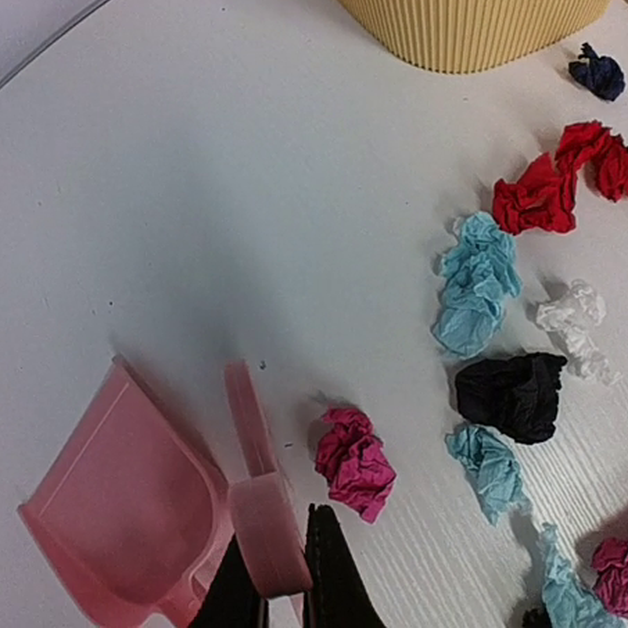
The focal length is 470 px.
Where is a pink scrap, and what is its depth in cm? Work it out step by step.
Pixel: (352, 462)
Edges: (324, 479), (383, 449)
Size in the image = sqrt((383 - 324)^2 + (479 - 449)^2) = 66 px
Physical size: about 3.3 cm
Distance from the camera = focal length * physical size / size in the image = 470 * 3.3 / 66 = 23.5 cm
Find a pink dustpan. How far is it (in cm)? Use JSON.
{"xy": [119, 503], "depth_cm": 26.0}
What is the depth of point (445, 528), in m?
0.21
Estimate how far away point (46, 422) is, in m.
0.29
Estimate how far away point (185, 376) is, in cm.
27.0
